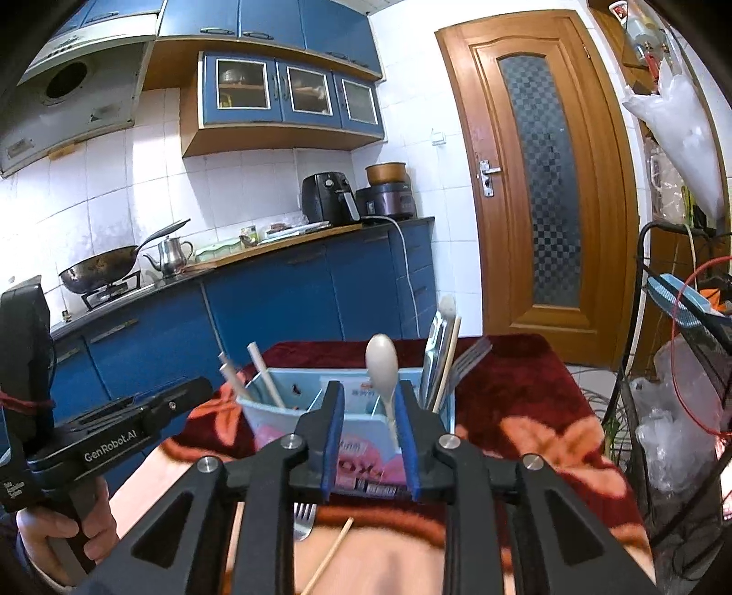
Comparing the wooden chopstick at pixel (330, 556) with pixel (314, 211), the nearer to the camera is the wooden chopstick at pixel (330, 556).
Measured point to point, the white spoon at pixel (382, 362) and pixel (314, 211) are 115.0 centimetres apart.
Pixel (395, 493) appears at a camera distance of 22.1 centimetres.
